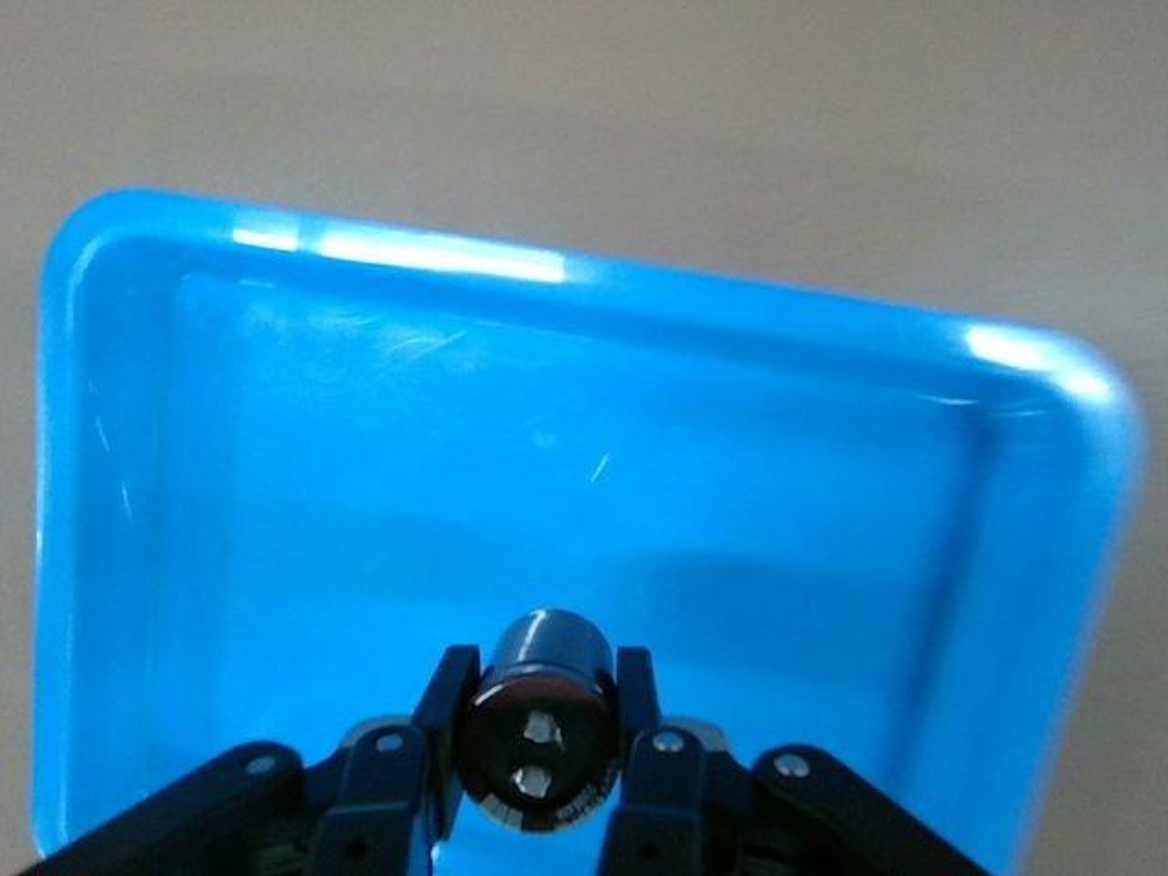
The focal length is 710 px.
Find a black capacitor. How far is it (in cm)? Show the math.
Position in the image: (542, 681)
Edges: (462, 721), (617, 721)
Span in the image = 617 - 462 = 155 px
Real span ≈ 2.9 cm
Depth = focal length × real span / span in the image = 710 × 2.9 / 155 = 13.3 cm
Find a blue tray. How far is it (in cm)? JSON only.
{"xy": [331, 458], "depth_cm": 24.9}
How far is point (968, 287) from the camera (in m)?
0.218
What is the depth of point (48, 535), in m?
0.236
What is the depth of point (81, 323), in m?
0.225
